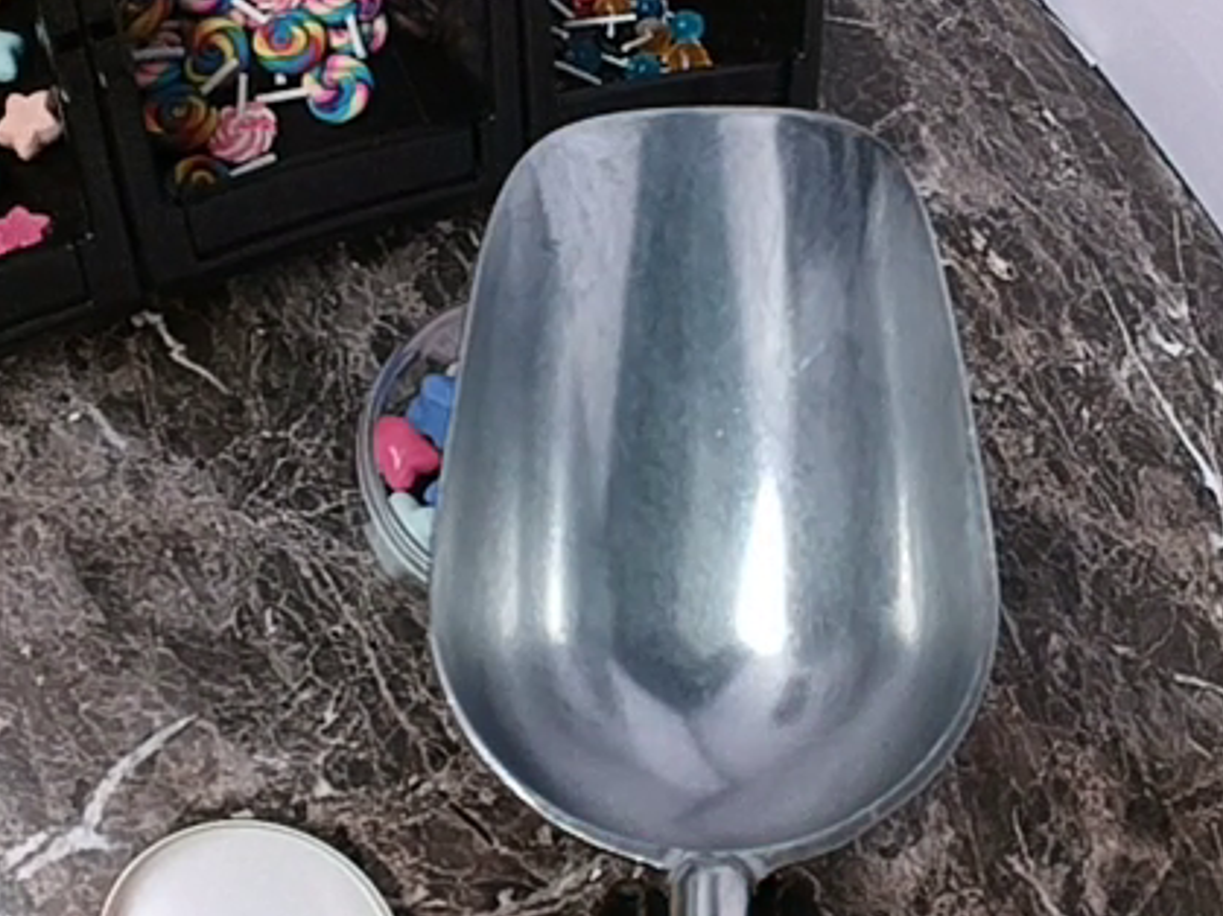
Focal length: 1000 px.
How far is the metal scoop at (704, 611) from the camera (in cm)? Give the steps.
True span ≈ 5.9 cm
Edge pixels: (433, 611), (996, 611)
Apparent span = 996 − 433 = 563 px
Depth = focal length × true span ÷ apparent span = 1000 × 5.9 ÷ 563 = 10.5 cm
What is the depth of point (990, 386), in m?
0.39
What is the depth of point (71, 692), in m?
0.23
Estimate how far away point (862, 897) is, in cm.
30.0
